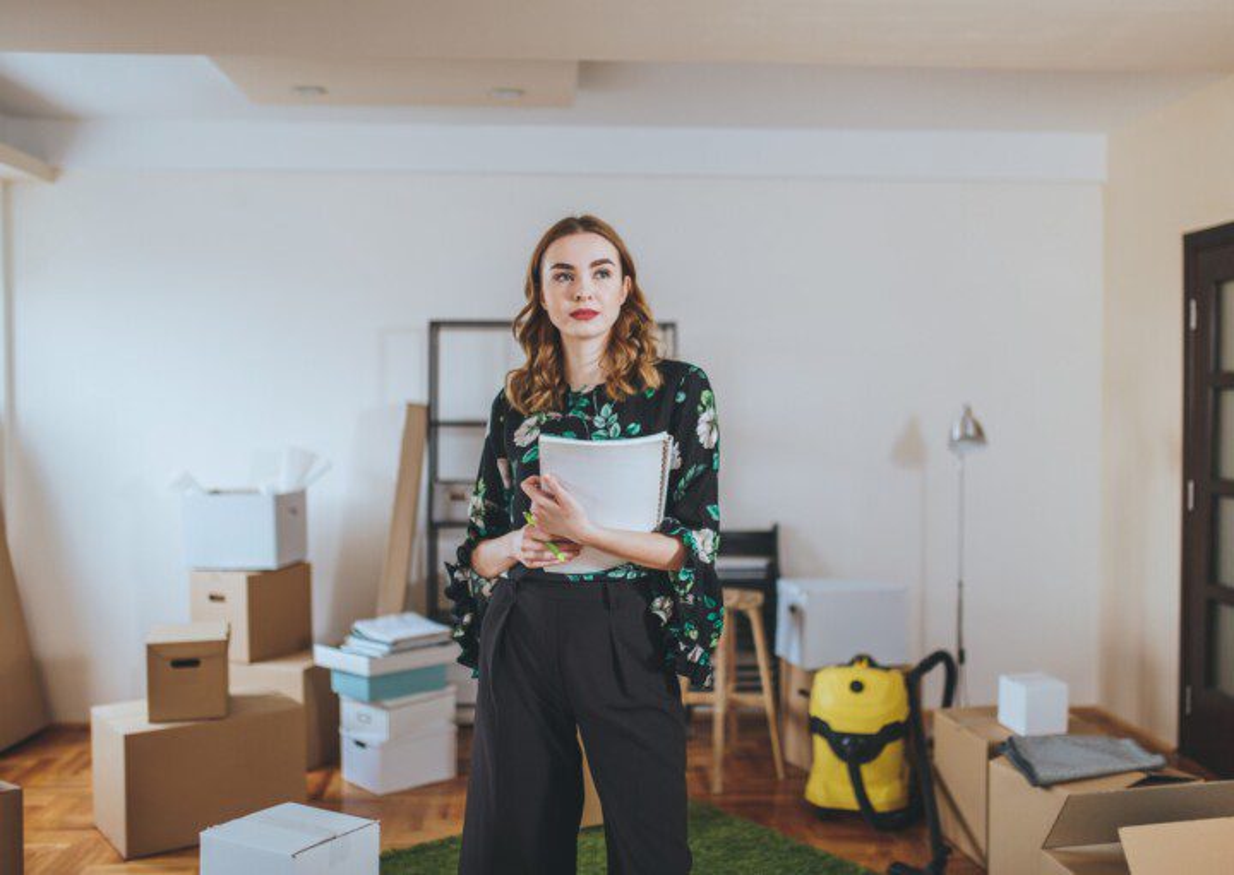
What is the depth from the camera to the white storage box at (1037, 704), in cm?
277.3
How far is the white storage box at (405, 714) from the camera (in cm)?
345.1
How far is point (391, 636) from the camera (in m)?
3.504
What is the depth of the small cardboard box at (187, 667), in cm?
290.4
